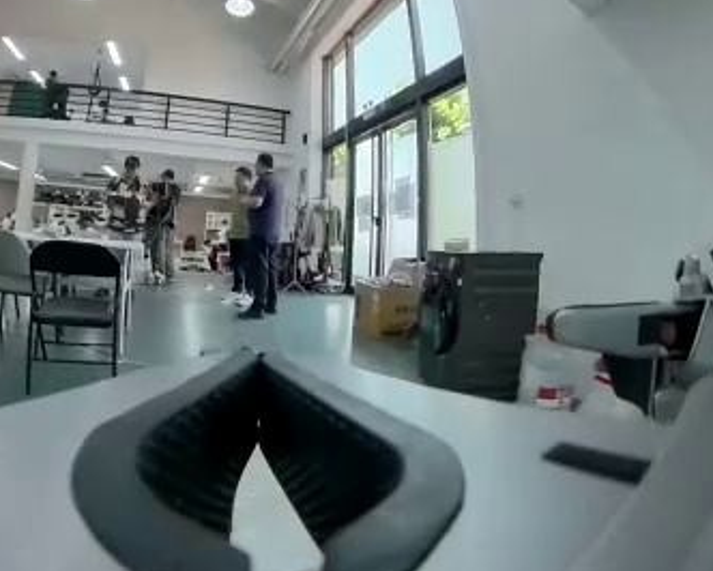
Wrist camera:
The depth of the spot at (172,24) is 162.1in.
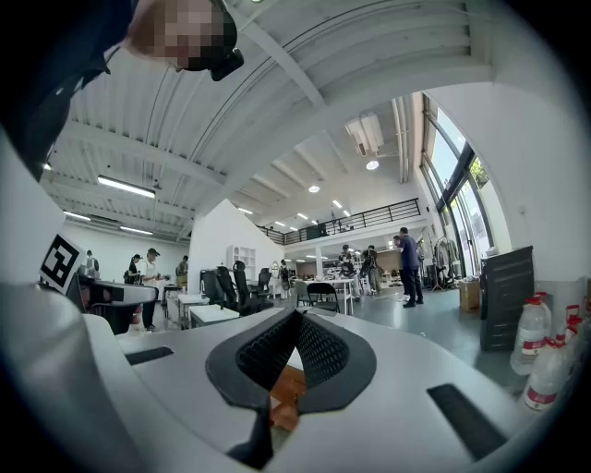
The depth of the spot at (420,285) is 88.0in.
